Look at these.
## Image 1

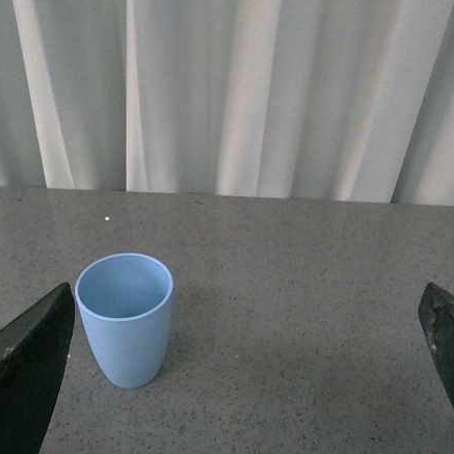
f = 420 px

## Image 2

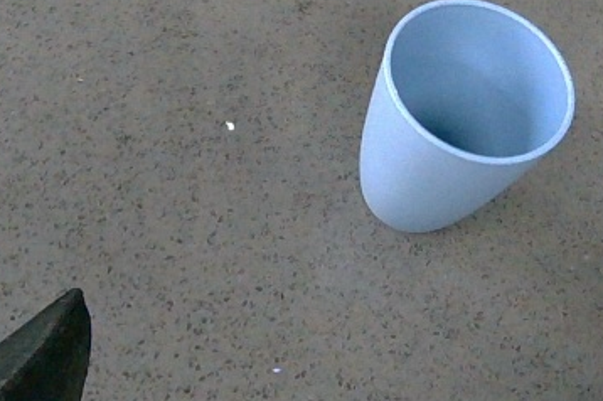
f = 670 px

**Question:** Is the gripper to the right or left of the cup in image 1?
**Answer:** Right

